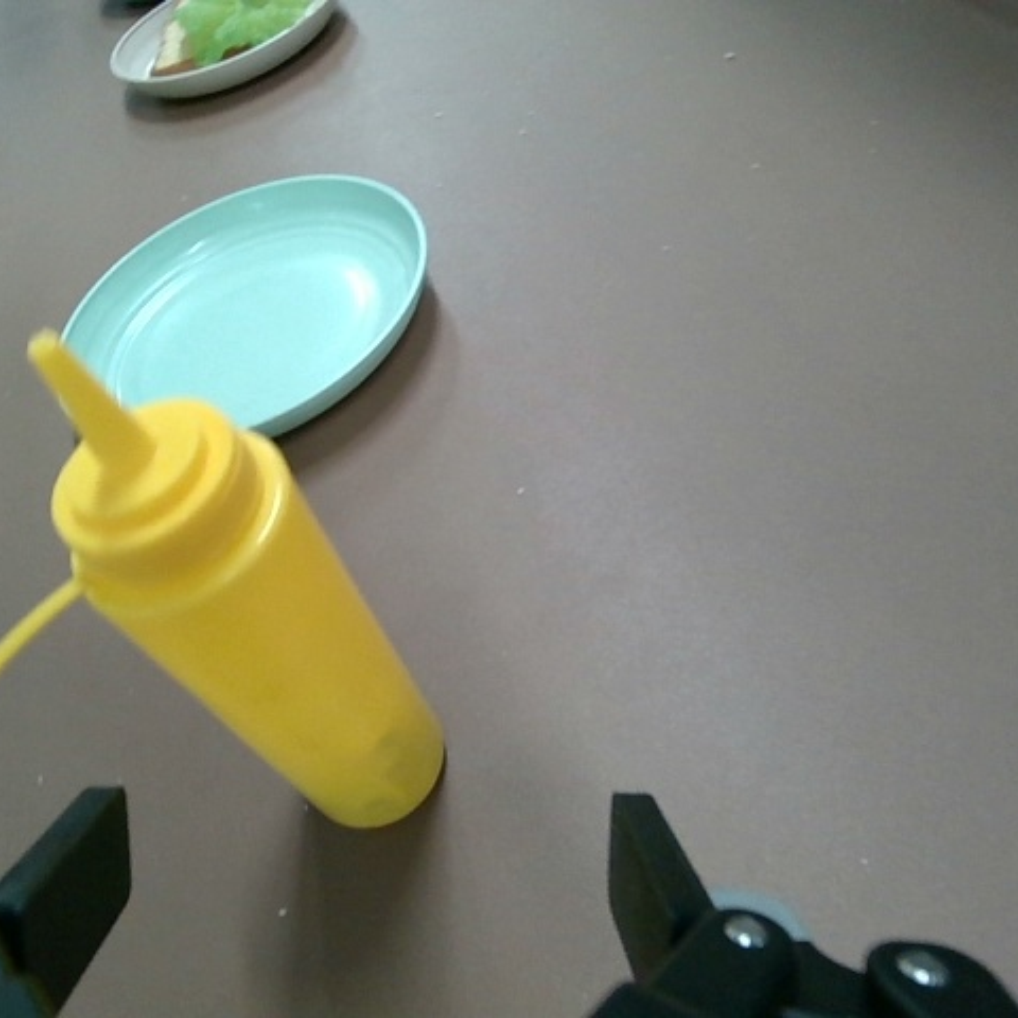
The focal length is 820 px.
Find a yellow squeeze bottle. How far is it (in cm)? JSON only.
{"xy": [187, 529], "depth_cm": 14.4}
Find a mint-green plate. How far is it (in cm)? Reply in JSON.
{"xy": [259, 306], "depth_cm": 43.0}
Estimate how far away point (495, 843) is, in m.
0.24
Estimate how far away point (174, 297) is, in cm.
45.3
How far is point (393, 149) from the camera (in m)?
0.50
